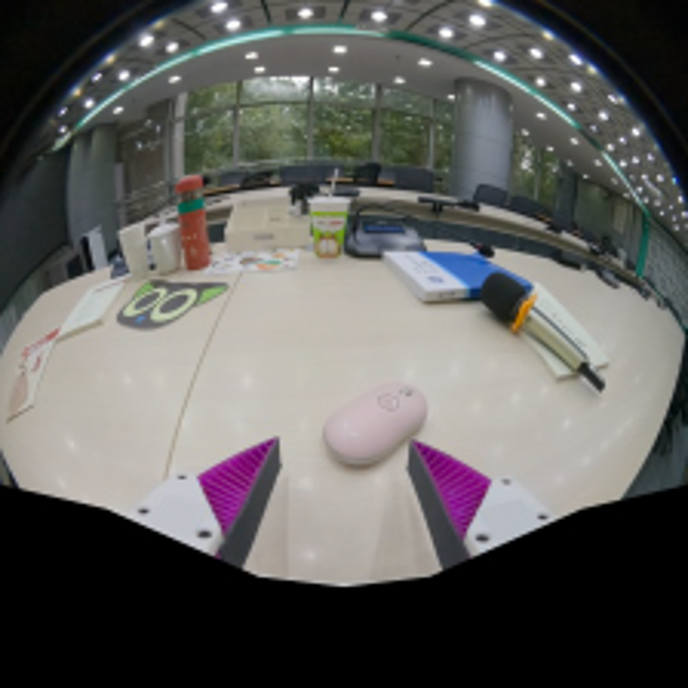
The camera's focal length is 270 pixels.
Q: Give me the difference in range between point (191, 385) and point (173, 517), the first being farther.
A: roughly 20.2 centimeters
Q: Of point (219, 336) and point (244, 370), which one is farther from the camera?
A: point (219, 336)
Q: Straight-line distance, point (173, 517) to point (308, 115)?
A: roughly 553.3 centimeters
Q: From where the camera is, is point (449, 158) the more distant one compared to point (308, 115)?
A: yes
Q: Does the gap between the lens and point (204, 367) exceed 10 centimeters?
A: yes
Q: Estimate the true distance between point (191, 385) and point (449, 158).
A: roughly 630.3 centimeters
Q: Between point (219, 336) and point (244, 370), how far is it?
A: roughly 8.4 centimeters
